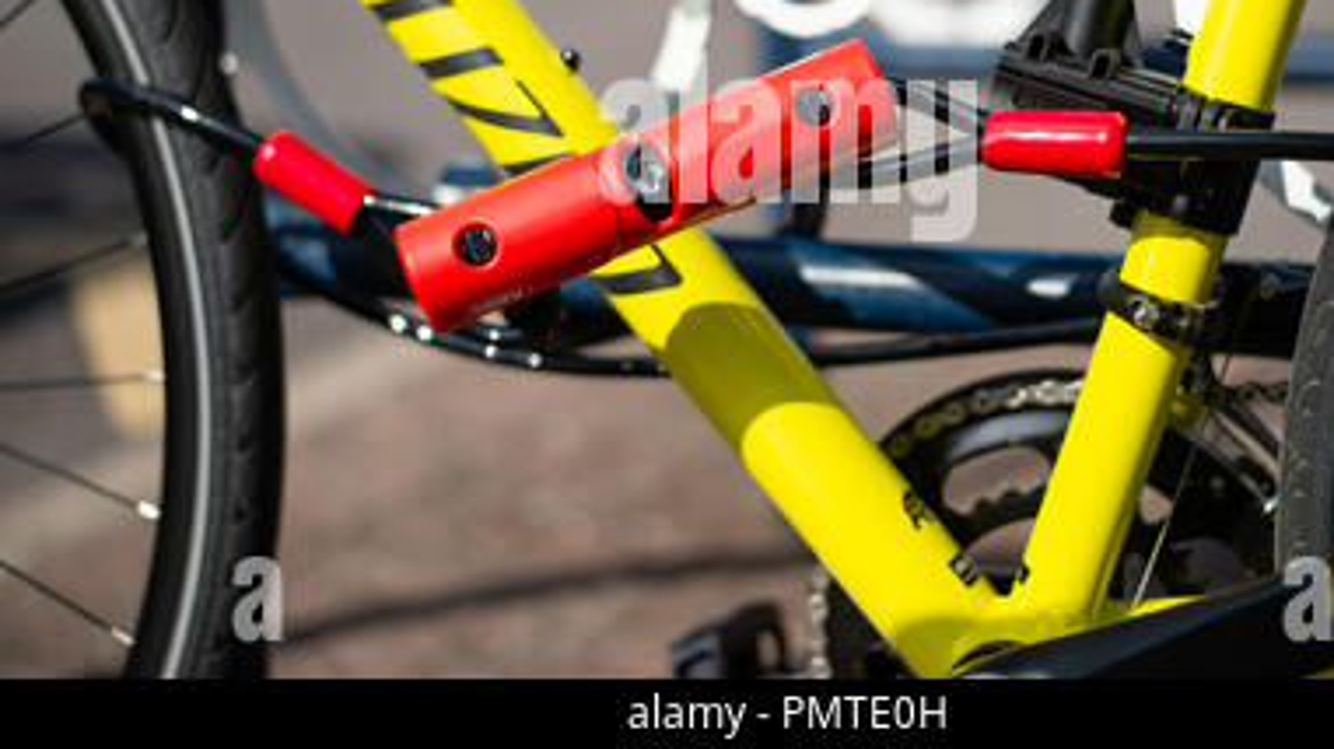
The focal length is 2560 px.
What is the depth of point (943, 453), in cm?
98.0
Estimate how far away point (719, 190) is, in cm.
87.4
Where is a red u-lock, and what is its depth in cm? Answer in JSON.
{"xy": [645, 187], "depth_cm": 87.2}
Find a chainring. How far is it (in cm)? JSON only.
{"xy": [996, 509], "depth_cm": 98.4}
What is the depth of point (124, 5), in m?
0.992
